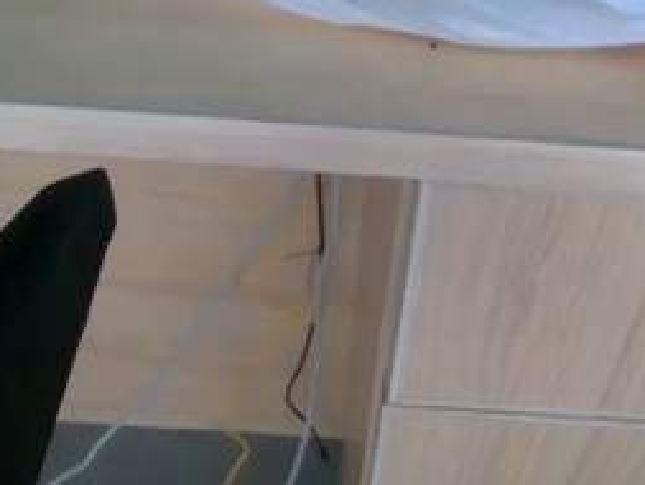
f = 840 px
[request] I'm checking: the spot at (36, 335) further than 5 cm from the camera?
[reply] yes
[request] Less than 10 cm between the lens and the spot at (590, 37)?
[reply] no
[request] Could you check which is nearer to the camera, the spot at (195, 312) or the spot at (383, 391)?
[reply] the spot at (383, 391)
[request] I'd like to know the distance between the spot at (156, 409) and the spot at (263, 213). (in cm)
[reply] approx. 42.6 cm
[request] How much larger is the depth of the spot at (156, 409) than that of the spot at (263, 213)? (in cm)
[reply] approx. 28.7 cm
